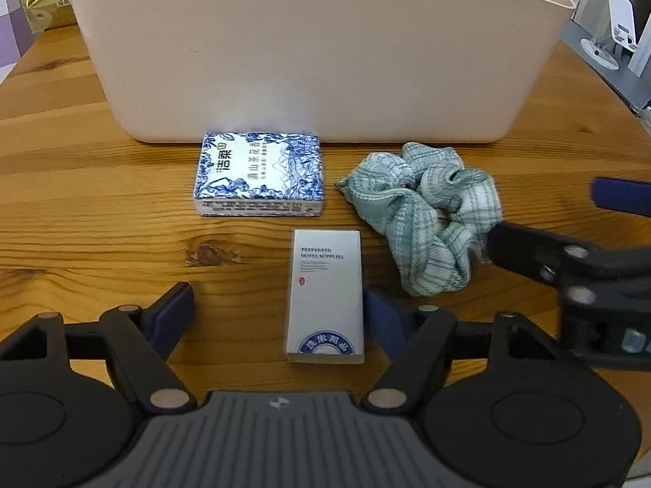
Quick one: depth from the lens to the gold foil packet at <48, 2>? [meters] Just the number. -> 0.339
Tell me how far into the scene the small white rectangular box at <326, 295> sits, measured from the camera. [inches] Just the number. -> 5.9
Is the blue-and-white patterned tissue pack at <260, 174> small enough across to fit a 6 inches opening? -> yes
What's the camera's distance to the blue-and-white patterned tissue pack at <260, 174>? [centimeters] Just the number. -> 18.1
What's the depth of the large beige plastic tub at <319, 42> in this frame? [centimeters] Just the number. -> 15.8
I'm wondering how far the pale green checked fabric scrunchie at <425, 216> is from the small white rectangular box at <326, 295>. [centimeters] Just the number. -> 5.4
